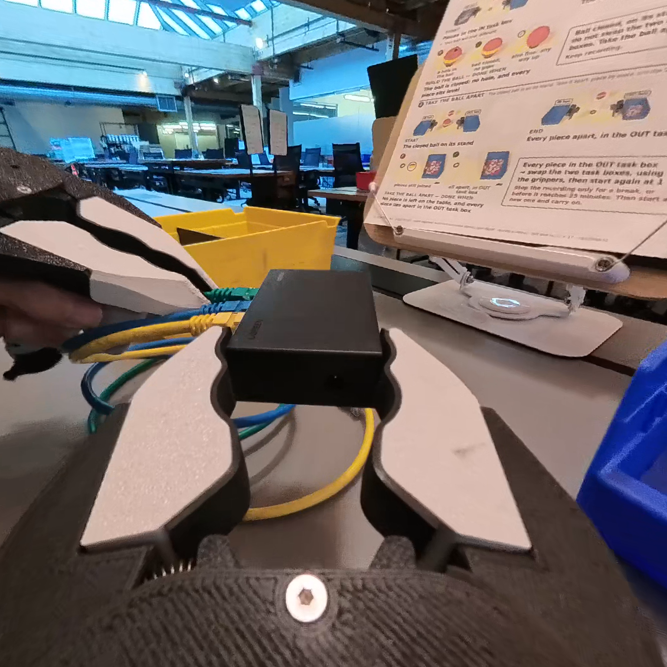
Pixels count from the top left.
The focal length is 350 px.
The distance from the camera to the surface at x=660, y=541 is 15.3 cm.
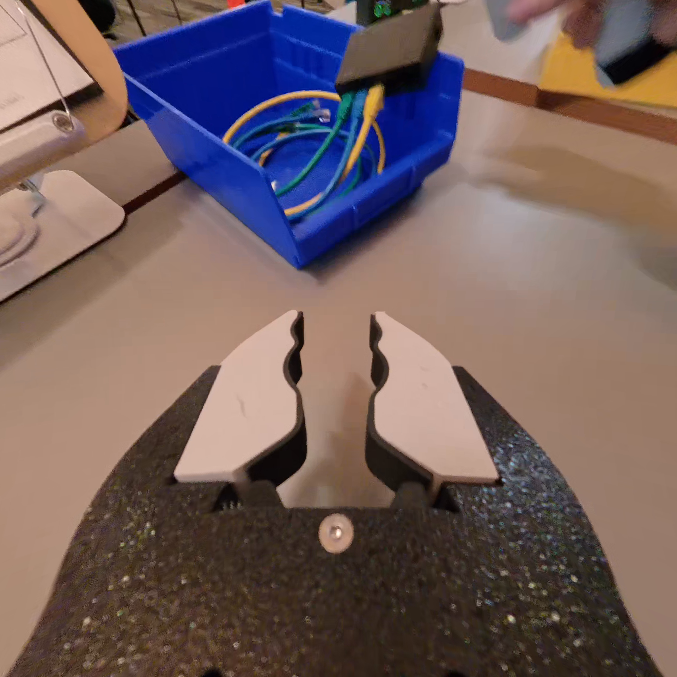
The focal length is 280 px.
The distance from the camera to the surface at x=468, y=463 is 6.4 cm.
